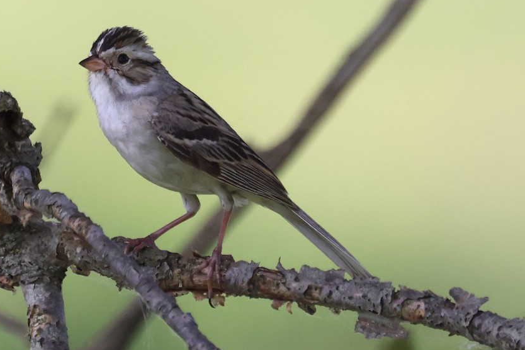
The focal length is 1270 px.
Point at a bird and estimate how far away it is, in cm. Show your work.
Location: (186, 146)
Endpoints: (88, 55), (355, 277)
Apparent size = sqrt((355 - 88)^2 + (277 - 55)^2) = 347 px
Actual size ≈ 11.8 cm
Depth = focal length * actual size / apparent size = 1270 * 11.8 / 347 = 43.2 cm
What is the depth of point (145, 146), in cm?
42.5
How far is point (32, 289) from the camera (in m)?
0.335
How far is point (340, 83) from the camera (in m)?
0.324
